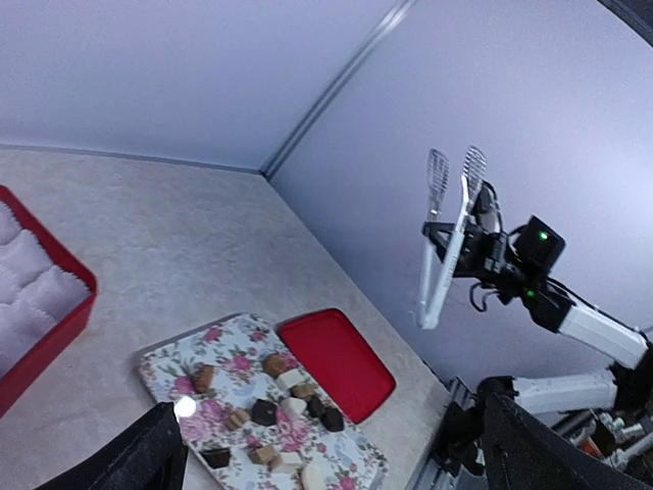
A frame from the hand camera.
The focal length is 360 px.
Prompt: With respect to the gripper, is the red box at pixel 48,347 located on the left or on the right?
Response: left

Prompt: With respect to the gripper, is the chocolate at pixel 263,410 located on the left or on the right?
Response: left

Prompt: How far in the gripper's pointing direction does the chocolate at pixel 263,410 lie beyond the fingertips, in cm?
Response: 19.0

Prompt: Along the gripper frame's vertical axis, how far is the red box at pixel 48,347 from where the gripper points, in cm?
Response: down by 9.2

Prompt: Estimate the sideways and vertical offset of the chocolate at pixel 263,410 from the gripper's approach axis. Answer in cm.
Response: left by 7.2, then down by 24.2

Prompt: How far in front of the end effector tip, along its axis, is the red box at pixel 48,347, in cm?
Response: 11.0

